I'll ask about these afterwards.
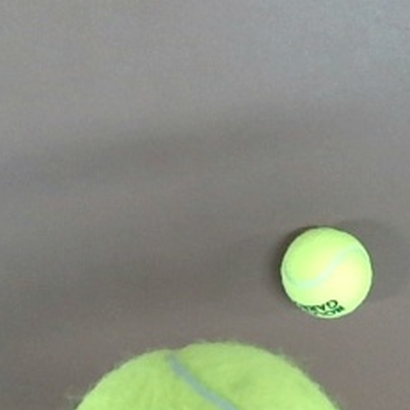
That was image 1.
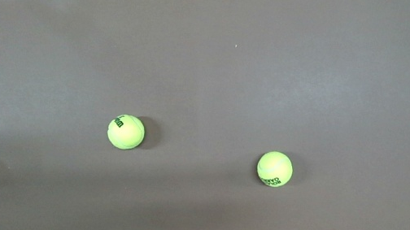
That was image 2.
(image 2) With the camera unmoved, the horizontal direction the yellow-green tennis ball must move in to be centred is right.
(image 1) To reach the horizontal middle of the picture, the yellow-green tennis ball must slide left.
